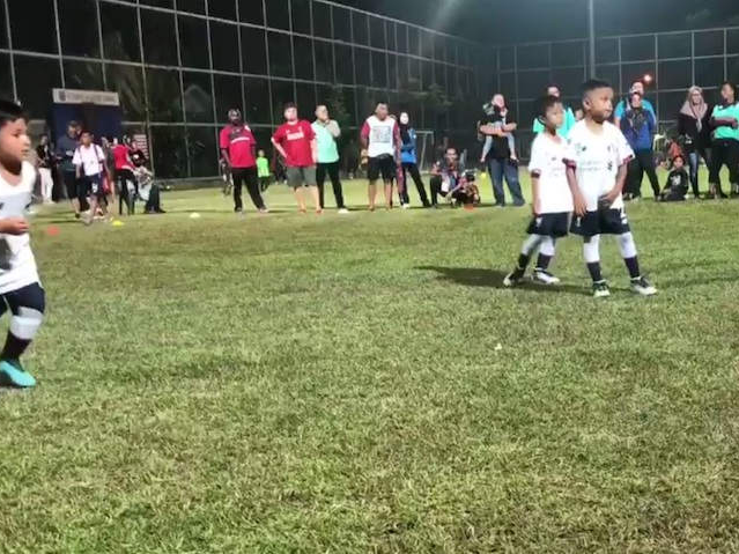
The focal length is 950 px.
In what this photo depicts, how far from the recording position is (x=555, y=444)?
396 cm

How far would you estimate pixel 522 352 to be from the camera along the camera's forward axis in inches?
224

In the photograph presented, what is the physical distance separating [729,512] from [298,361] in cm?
313

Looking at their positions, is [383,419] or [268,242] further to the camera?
[268,242]

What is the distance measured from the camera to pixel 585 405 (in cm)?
449

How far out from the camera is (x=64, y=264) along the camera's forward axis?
11382 millimetres

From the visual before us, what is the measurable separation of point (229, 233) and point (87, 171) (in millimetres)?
4861

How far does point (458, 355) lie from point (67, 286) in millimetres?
5222

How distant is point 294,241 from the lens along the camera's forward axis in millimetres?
12955

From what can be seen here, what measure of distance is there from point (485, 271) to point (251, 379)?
429 centimetres

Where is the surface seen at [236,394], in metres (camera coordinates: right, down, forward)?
(-0.70, 0.62, 5.07)

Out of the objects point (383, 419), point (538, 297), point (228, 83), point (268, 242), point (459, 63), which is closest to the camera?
point (383, 419)

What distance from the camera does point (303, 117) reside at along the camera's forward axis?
39405 mm

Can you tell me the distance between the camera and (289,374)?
5.48 meters

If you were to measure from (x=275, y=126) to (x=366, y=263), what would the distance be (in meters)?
29.4

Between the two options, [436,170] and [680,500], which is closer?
[680,500]

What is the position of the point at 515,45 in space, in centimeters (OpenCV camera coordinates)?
(872, -1385, 5654)

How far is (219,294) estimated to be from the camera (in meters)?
8.61

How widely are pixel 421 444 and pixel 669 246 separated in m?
7.04

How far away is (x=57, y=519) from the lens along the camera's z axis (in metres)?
3.49

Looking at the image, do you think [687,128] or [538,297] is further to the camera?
[687,128]

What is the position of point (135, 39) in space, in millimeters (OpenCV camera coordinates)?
(-7817, -7965, 32676)

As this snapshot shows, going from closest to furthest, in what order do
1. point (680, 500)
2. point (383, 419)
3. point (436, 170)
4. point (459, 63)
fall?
1. point (680, 500)
2. point (383, 419)
3. point (436, 170)
4. point (459, 63)
